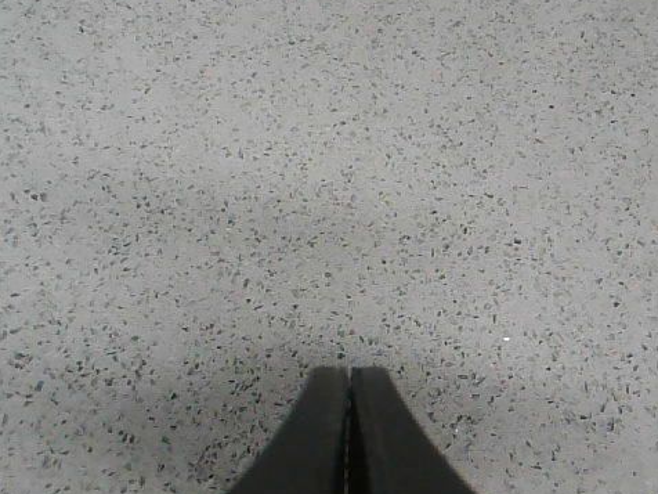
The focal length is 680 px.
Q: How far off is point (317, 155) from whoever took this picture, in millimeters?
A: It's roughly 301mm from the lens.
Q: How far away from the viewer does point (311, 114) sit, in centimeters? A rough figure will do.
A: Somewhere near 31cm.
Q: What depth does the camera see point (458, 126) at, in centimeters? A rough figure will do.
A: Somewhere near 31cm.
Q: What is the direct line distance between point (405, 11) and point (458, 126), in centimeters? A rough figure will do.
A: The distance is about 7cm.
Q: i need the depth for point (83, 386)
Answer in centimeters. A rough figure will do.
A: About 25cm from the camera.
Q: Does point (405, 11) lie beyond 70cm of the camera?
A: No
